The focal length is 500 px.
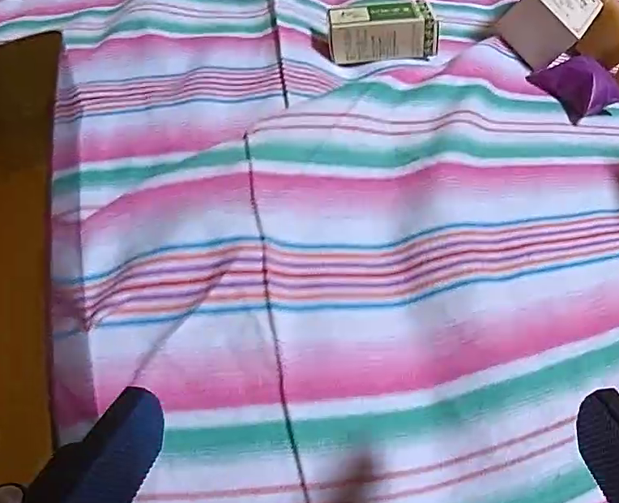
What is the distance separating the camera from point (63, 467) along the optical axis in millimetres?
78

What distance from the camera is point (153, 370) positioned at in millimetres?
181

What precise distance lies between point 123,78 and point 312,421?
235mm

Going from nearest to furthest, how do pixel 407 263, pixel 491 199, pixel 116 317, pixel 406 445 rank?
pixel 406 445 < pixel 116 317 < pixel 407 263 < pixel 491 199

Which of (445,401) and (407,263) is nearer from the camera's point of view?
(445,401)

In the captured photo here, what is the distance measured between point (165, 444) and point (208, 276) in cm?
7.0

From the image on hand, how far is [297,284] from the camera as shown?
0.206 m

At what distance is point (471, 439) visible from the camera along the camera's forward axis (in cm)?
17.5

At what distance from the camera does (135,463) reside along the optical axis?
3.81 inches

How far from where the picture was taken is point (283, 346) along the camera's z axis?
0.190 metres

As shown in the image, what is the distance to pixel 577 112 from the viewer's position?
310 millimetres

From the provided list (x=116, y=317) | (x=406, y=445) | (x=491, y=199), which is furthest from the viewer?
(x=491, y=199)

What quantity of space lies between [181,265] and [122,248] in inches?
1.24

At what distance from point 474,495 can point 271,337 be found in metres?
0.098

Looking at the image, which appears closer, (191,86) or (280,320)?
(280,320)

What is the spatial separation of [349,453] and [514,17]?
320mm

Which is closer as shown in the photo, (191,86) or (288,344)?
(288,344)

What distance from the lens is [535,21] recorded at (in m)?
0.307

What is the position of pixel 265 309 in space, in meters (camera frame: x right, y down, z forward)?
(-0.018, 0.023, 0.197)

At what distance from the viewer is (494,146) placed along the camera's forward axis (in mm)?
269

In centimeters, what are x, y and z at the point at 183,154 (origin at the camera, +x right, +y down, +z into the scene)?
(-6.6, -5.0, 25.1)

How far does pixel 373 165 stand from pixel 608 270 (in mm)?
137

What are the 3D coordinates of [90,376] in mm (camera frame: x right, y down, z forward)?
(-87, 48, 177)
